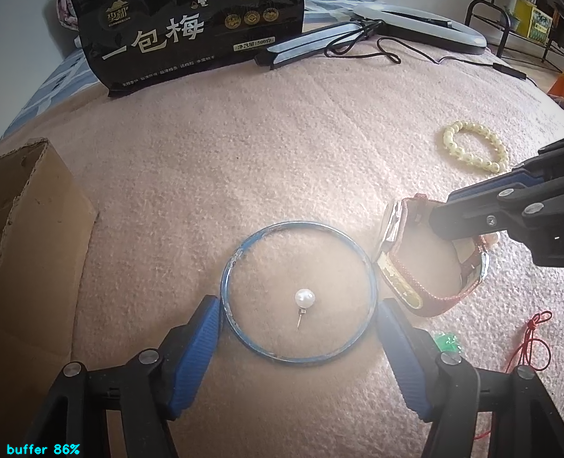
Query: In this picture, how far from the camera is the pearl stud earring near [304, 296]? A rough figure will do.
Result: about 0.11 m
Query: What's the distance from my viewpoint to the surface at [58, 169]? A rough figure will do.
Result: about 0.11 m
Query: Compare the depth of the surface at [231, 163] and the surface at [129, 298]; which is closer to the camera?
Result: the surface at [129, 298]
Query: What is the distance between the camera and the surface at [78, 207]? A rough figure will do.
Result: about 0.13 m
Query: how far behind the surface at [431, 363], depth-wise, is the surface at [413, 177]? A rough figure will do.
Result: about 0.09 m
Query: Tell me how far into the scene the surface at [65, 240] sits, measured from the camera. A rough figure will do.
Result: about 0.12 m
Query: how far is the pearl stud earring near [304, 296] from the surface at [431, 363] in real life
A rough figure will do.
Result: about 0.06 m
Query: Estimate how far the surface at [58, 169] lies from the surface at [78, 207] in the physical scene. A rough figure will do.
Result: about 0.03 m
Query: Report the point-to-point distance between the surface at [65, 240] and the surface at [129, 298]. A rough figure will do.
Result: about 0.05 m
